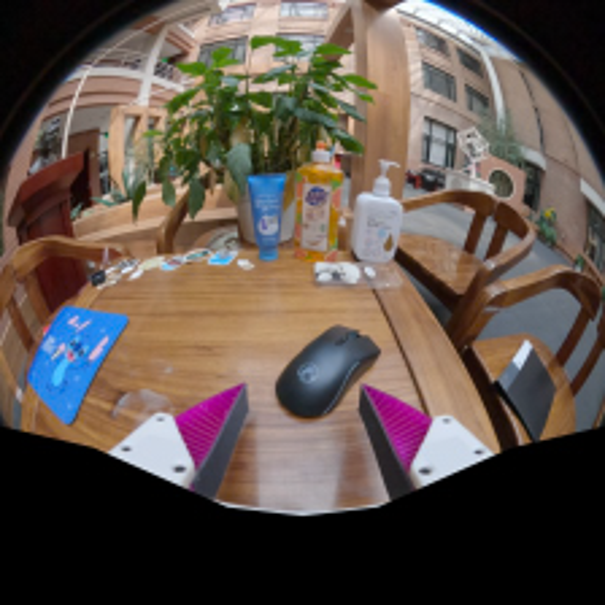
In this photo, the way the small dark mouse must go, left or right, to reach the potted plant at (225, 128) is left.
Toward the potted plant, the small dark mouse must move in the image in this vertical direction: up.
Pushing the small dark mouse to the potted plant moves it, in depth from the camera, farther
